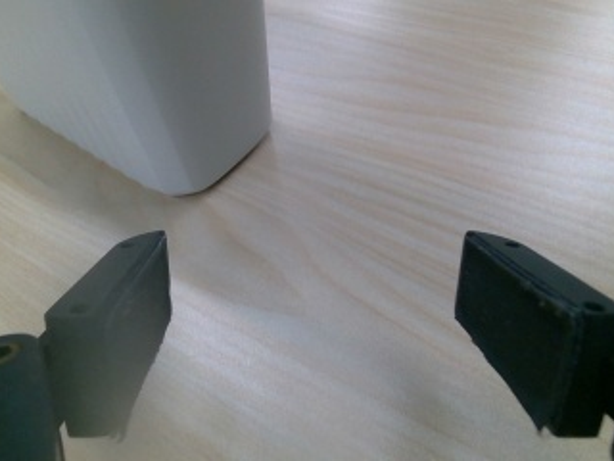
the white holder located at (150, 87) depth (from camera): 5.1 inches
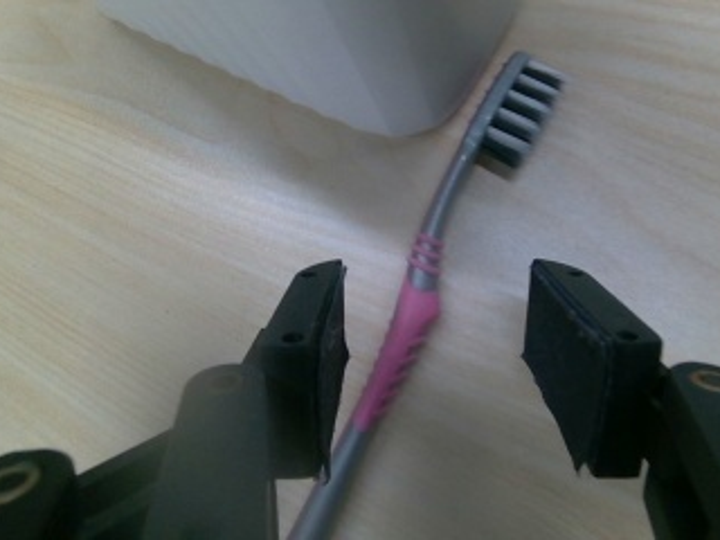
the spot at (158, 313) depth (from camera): 6.0 inches
